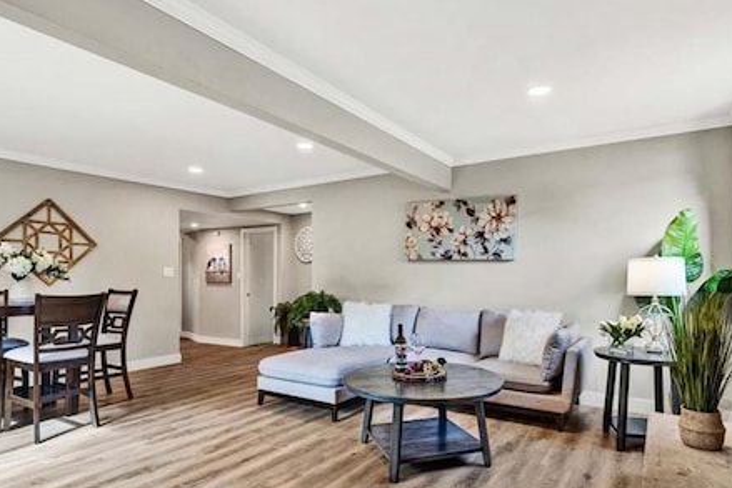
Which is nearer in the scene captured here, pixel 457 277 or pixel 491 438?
pixel 491 438

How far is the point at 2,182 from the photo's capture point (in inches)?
195

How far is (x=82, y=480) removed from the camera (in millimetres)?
2640

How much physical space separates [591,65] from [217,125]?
2886 millimetres

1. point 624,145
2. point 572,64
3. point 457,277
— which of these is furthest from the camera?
point 457,277

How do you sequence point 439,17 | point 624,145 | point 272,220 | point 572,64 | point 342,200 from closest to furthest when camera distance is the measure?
point 439,17
point 572,64
point 624,145
point 342,200
point 272,220

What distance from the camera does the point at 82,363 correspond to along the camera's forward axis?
11.9 feet

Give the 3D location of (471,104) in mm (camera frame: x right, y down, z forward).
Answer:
(783, -1020, 3462)

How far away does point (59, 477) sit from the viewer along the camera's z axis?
269 centimetres

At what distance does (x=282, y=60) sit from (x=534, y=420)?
315 centimetres

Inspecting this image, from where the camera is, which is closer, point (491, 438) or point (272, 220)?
point (491, 438)

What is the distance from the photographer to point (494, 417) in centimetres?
364

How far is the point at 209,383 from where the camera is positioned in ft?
16.5

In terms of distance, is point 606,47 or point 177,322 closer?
point 606,47

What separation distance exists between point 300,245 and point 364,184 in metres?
2.67

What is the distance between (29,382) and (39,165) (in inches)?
91.6

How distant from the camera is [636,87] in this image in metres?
3.09

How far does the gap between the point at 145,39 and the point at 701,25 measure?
268 cm

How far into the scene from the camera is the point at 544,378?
10.9 ft

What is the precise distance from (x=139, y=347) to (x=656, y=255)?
228 inches

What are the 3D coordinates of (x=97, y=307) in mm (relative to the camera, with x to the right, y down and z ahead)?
(-2043, 498, 3678)

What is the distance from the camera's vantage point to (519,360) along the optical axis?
3.79 m

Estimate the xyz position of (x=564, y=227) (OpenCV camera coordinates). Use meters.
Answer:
(1.86, -0.15, 4.25)
